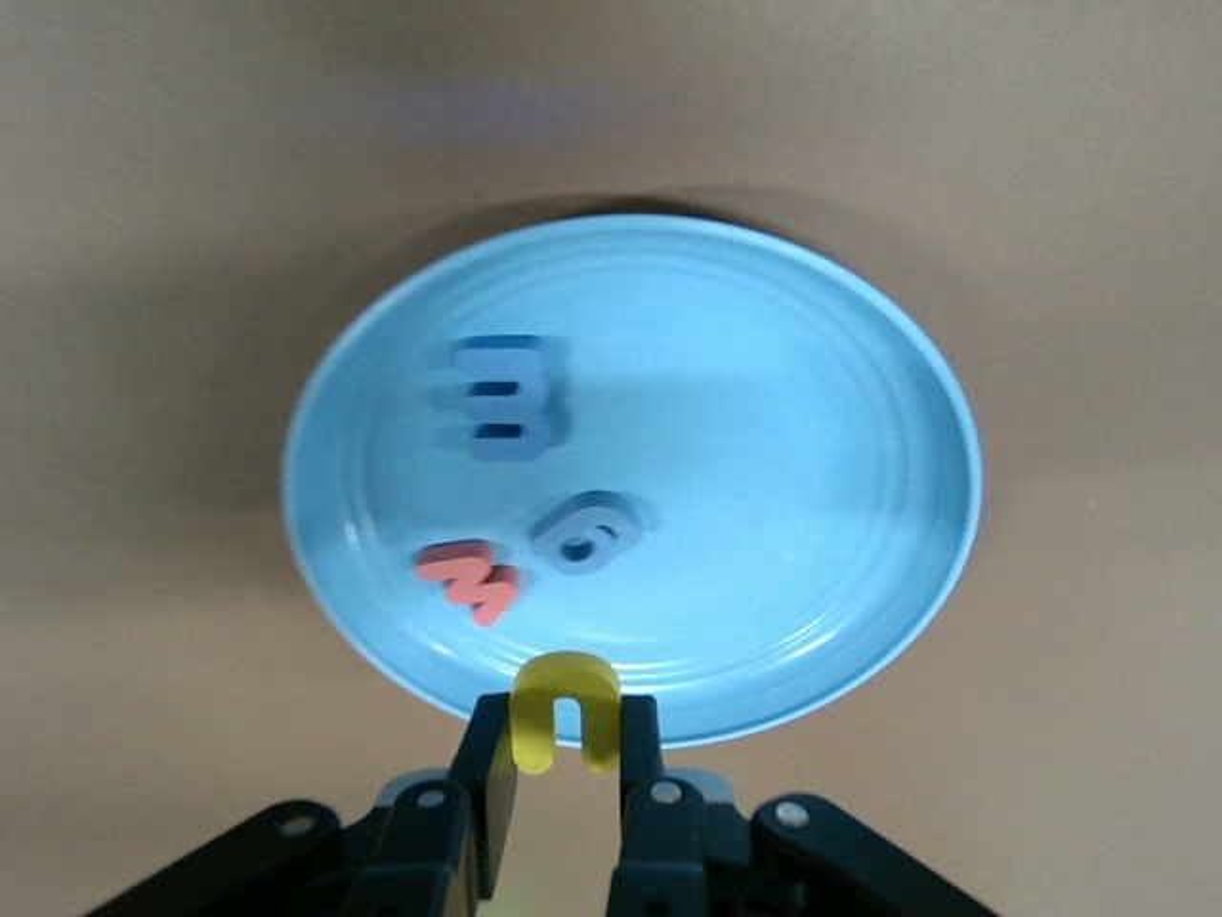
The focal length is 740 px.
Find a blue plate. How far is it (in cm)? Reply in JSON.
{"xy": [778, 428], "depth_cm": 21.6}
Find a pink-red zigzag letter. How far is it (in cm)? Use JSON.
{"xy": [461, 564], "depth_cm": 24.1}
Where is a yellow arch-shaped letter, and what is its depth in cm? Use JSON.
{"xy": [554, 677], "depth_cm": 14.5}
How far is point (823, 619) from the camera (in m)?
0.252
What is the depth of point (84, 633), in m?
0.275
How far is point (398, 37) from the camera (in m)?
0.161
